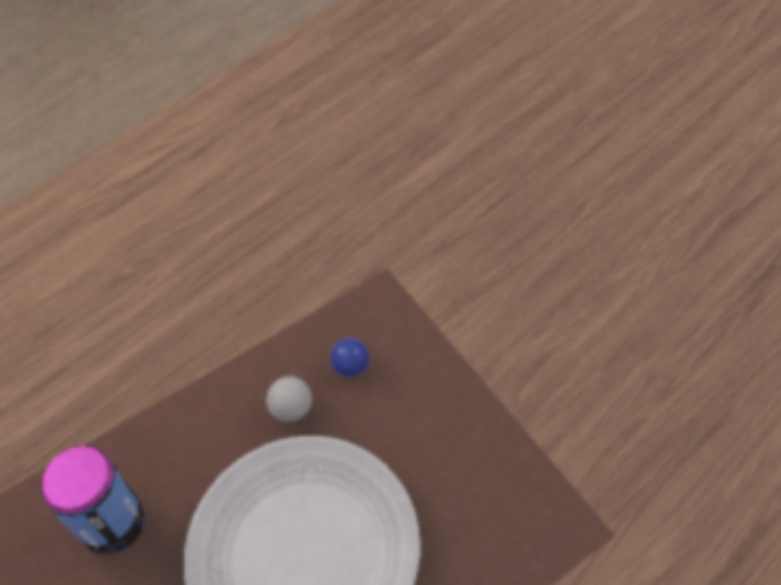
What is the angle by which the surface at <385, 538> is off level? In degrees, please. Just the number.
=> 25
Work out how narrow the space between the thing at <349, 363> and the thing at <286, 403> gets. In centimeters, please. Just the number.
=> 3.7
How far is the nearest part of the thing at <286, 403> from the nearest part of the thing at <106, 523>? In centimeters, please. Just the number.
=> 15.8
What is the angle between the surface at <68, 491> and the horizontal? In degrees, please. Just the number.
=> 0
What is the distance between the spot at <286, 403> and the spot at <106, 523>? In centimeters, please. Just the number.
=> 21.0
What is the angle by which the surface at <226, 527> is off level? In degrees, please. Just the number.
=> 26
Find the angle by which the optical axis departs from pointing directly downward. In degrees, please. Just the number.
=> 34
